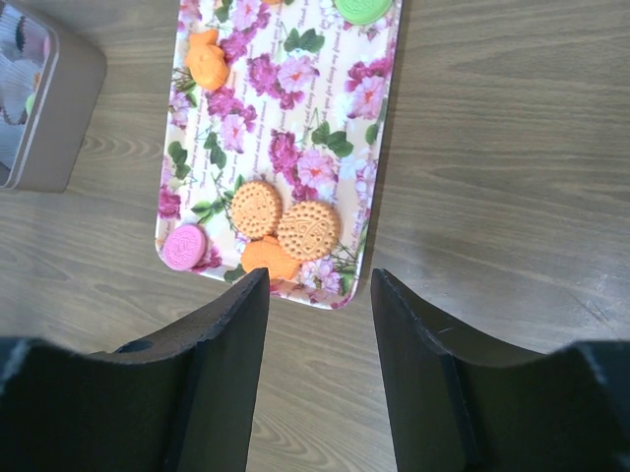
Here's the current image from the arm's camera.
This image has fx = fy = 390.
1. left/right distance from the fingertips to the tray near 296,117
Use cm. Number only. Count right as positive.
-1.7
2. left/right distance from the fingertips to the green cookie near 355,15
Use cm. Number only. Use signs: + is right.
2.8
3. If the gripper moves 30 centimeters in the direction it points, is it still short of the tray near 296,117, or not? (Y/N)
N.
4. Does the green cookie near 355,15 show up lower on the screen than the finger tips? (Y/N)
N.
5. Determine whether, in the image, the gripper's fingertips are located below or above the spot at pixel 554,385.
Above.
